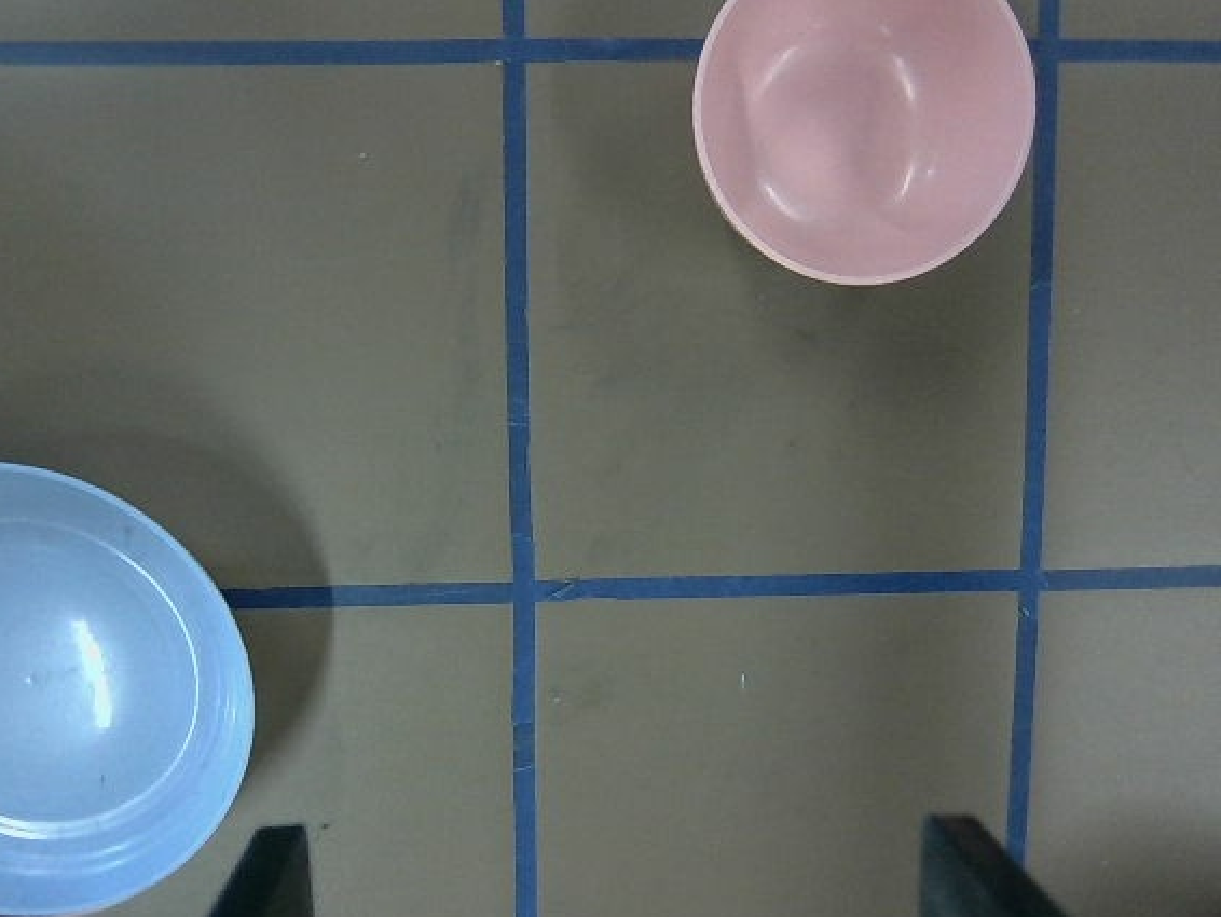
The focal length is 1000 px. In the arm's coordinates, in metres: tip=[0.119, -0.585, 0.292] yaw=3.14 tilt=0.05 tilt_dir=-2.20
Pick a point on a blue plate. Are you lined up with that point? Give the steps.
Blue plate: at (48, 685)
Spot straight below the gripper: (544, 574)
Error right in the image: about -0.227 m
Error up in the image: about -0.045 m
Image right, in the arm's axes = (cos(yaw), sin(yaw)) = (cos(3.14), sin(3.14)) = (-1.000, 0.002)
Image up, in the arm's axes = (-sin(yaw), cos(yaw)) = (-0.002, -1.000)
Move = error right * image right + error up * image up = -0.227 * (-1.000, 0.002) + (-0.045) * (-0.002, -1.000) = (0.227, 0.045) m
Goal = tip + move = (0.119, -0.585) + (0.227, 0.045) = (0.346, -0.540) m
Length of the move = sqrt(0.227^2 + 0.045^2) = 0.231 m
Lined up (within 0.02 m)? 0.231 >= 0.02, so no
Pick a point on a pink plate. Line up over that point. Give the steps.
Pink plate: at (863, 91)
Spot straight below the gripper: (544, 574)
Error right in the image: about 0.145 m
Error up in the image: about 0.214 m
Image right, in the arm's axes = (cos(yaw), sin(yaw)) = (cos(3.14), sin(3.14)) = (-1.000, 0.002)
Image up, in the arm's axes = (-sin(yaw), cos(yaw)) = (-0.002, -1.000)
Move = error right * image right + error up * image up = 0.145 * (-1.000, 0.002) + 0.214 * (-0.002, -1.000) = (-0.145, -0.214) m
Goal = tip + move = (0.119, -0.585) + (-0.145, -0.214) = (-0.026, -0.799) m
Length of the move = sqrt((-0.145)^2 + (-0.214)^2) = 0.258 m
Lined up before moving (within 0.02 m)? 0.258 >= 0.02, so no
